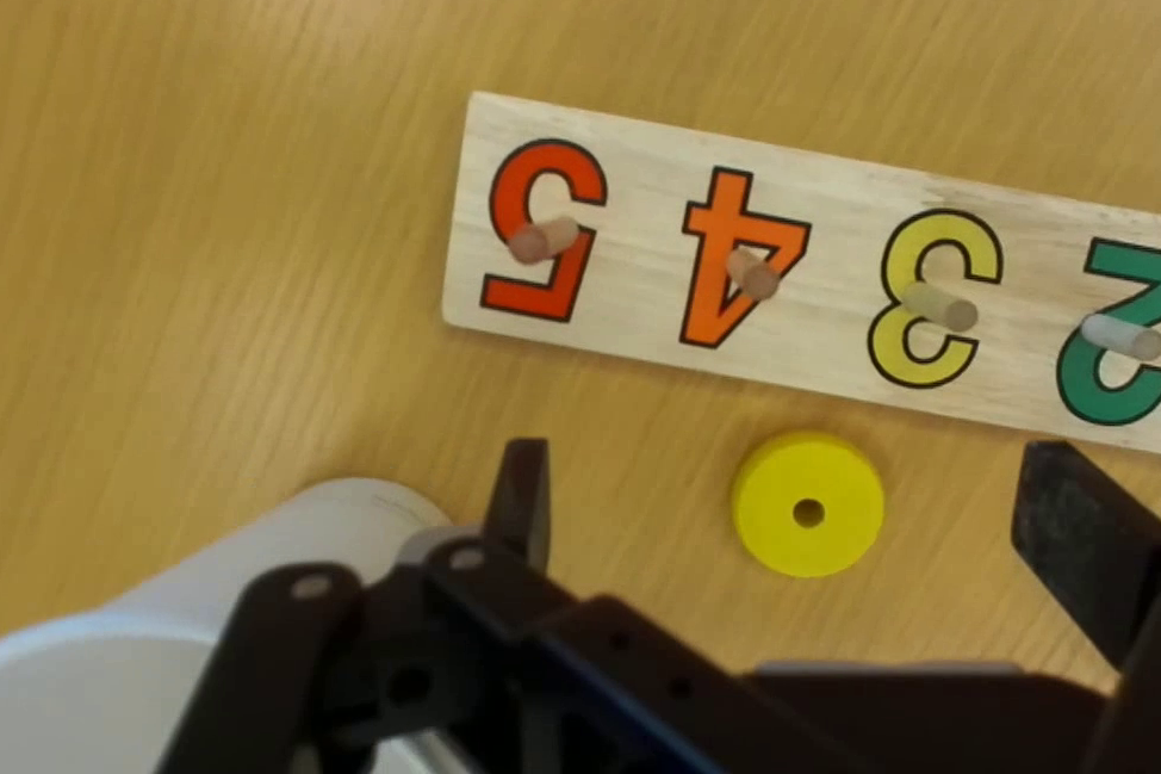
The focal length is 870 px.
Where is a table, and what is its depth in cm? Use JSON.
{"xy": [154, 215], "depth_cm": 21.5}
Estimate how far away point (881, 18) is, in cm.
19.9
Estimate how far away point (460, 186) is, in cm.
19.9
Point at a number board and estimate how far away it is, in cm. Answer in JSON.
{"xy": [843, 278], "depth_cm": 20.0}
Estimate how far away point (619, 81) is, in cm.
20.4
